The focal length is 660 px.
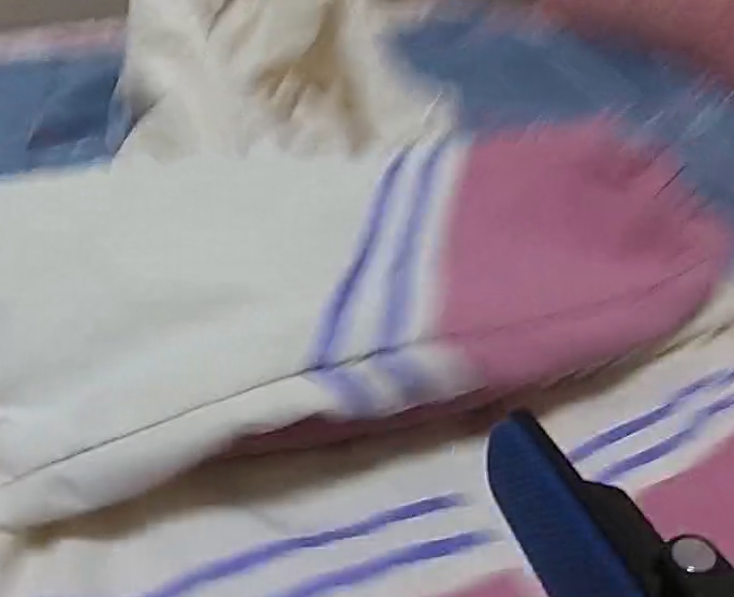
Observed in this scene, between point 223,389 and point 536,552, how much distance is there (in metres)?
0.134

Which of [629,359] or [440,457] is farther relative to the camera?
[629,359]

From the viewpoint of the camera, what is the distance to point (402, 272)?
0.918ft

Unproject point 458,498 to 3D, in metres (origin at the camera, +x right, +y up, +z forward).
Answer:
(0.039, -0.081, 0.259)

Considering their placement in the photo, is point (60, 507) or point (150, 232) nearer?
point (60, 507)

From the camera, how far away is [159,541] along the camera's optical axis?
219mm

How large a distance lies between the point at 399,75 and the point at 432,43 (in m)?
0.452

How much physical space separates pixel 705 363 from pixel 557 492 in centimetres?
27.9

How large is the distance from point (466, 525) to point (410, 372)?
67 millimetres

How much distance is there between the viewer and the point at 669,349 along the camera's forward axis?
338 millimetres

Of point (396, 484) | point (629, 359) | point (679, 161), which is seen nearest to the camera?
point (396, 484)

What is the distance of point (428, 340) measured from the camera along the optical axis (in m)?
0.245

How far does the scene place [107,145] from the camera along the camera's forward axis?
0.477 m

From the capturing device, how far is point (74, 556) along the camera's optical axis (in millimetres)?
203

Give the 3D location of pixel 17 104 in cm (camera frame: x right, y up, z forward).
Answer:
(-34.7, 19.4, 57.6)

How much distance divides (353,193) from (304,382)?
14.7cm

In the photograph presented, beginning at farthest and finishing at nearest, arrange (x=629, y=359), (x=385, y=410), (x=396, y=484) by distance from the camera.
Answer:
1. (x=629, y=359)
2. (x=396, y=484)
3. (x=385, y=410)

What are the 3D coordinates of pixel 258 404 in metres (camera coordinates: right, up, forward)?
(-0.034, -0.034, 0.211)

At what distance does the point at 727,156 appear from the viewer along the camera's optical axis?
25.86 inches

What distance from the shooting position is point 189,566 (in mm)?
212

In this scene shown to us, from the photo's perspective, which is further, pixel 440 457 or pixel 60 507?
pixel 440 457

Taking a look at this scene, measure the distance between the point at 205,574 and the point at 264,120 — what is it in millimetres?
328

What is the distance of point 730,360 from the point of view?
0.328 metres
